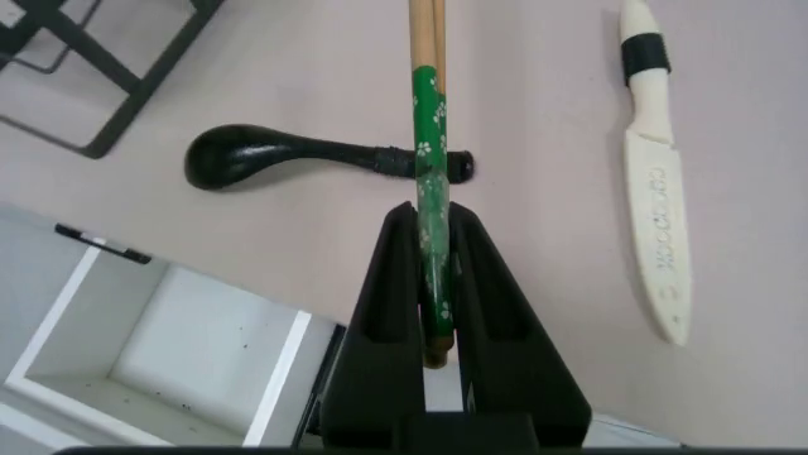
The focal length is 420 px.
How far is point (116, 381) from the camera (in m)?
0.601
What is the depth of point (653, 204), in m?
0.210
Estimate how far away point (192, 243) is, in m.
0.220
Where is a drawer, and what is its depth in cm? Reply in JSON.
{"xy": [167, 358], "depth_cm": 60.2}
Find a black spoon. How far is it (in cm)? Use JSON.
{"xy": [234, 151], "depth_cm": 21.5}
